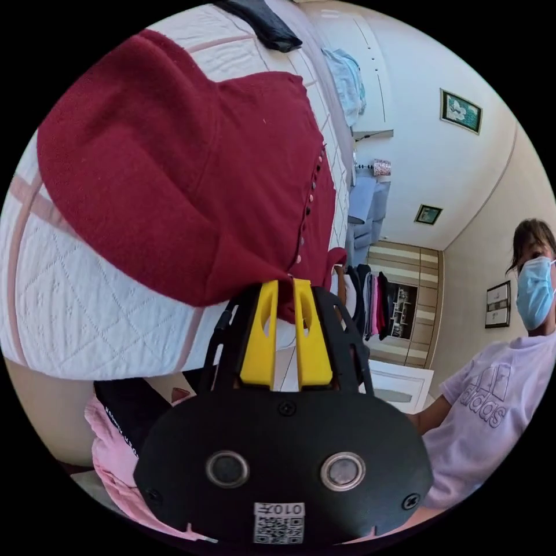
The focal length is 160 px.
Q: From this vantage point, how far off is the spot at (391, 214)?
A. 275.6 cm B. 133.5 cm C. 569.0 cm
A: A. 275.6 cm
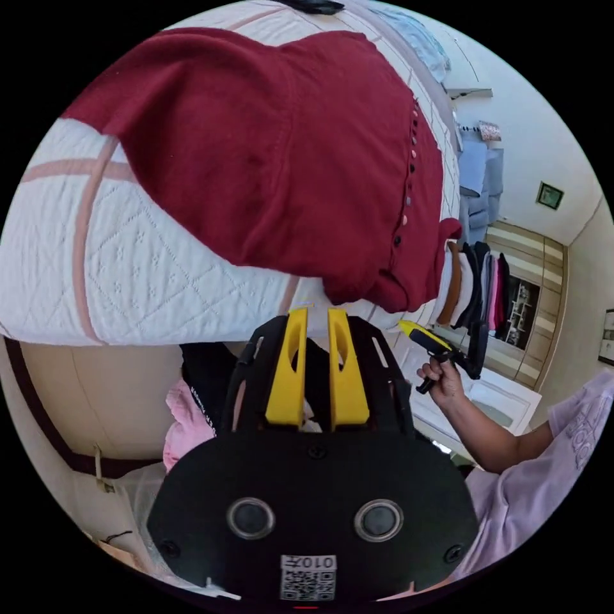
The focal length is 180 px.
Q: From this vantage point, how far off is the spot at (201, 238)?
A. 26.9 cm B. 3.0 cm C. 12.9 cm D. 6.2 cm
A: C. 12.9 cm
